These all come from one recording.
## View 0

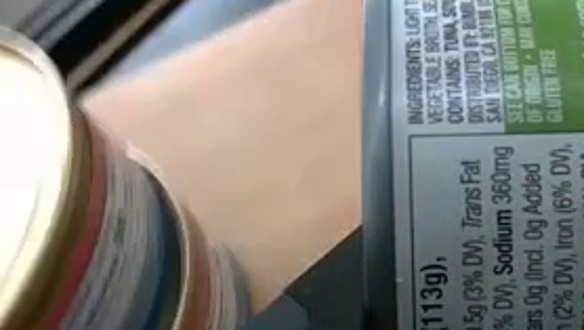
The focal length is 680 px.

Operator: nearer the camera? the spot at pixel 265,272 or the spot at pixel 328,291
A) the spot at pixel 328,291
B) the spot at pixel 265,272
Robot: A)
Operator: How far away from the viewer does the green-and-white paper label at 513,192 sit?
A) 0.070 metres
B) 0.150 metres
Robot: A)
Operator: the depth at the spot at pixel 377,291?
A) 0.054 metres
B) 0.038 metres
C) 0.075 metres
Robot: C)
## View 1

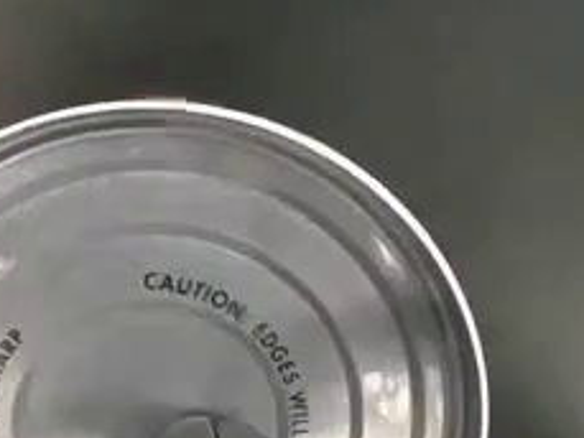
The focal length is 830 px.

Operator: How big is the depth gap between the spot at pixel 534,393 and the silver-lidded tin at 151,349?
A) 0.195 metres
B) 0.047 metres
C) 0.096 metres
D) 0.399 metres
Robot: B)
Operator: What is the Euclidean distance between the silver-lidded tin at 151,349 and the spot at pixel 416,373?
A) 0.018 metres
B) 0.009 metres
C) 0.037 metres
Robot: C)
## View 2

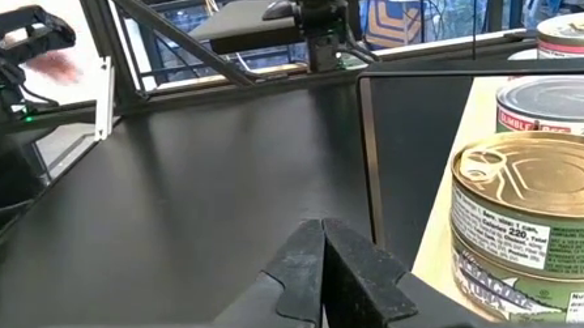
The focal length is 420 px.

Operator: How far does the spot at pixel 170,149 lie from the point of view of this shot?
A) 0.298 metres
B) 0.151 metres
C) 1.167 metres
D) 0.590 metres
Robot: D)
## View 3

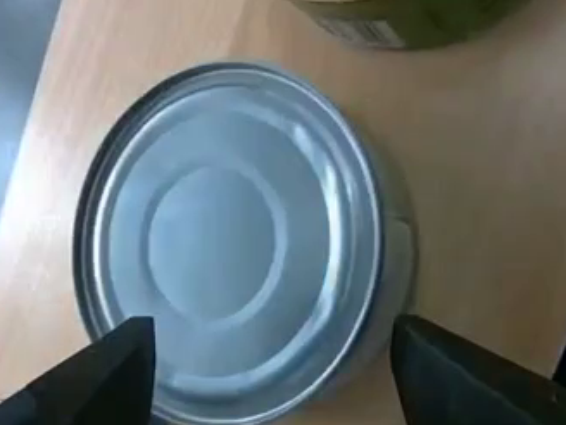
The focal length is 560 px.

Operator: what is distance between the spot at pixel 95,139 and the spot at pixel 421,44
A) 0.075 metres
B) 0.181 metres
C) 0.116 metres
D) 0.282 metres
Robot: C)
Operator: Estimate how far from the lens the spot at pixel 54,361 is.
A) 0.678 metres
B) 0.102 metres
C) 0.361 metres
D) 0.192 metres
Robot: D)
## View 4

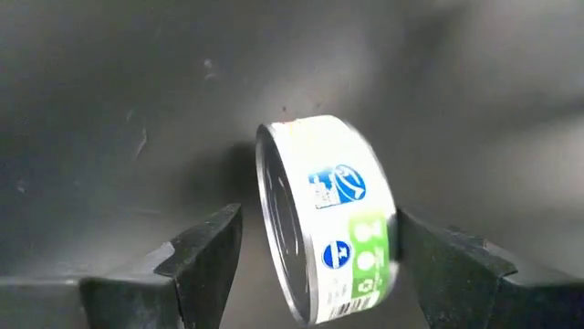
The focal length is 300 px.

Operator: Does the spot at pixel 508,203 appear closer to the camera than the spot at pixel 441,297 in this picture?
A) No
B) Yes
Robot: A)
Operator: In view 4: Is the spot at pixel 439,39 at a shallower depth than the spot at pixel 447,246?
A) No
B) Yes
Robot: A)
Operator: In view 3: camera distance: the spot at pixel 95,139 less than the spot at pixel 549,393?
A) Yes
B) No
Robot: B)
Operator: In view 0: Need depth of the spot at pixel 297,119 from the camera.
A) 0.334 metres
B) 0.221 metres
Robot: B)
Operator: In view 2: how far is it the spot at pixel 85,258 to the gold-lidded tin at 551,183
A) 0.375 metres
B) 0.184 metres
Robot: A)
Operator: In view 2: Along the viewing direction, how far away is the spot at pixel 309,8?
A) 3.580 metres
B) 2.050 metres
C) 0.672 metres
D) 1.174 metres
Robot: C)
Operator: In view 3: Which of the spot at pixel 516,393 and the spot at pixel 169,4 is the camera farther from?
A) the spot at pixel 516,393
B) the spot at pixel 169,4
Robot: B)
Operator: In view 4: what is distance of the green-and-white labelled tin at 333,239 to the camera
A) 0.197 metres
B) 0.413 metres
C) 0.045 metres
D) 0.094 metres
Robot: D)
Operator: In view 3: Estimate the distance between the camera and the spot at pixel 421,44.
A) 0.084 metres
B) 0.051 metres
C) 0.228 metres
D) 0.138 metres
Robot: D)
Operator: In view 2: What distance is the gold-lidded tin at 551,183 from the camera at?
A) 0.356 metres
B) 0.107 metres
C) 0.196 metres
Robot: C)
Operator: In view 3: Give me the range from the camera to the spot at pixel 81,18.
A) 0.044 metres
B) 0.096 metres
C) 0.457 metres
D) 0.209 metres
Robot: D)
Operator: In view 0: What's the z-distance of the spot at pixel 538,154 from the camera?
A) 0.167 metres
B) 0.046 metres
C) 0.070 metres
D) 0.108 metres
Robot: C)
